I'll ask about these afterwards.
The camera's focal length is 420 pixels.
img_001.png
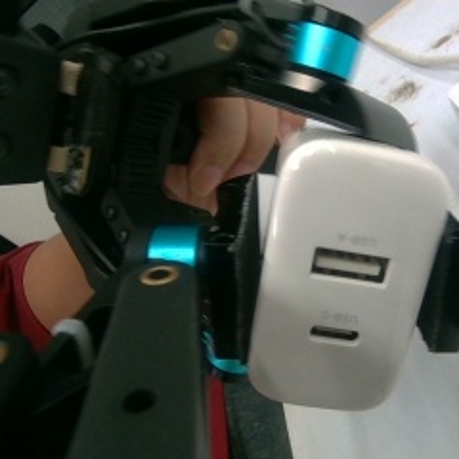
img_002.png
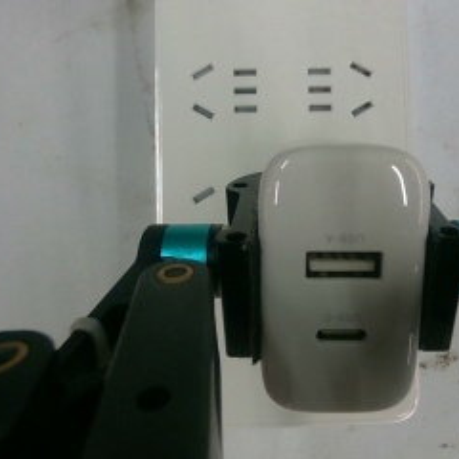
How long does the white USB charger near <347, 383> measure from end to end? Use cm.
5.7 centimeters
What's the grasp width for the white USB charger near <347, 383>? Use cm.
3.2 centimeters
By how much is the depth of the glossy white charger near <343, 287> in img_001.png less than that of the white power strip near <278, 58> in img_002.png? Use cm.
5.8 centimeters
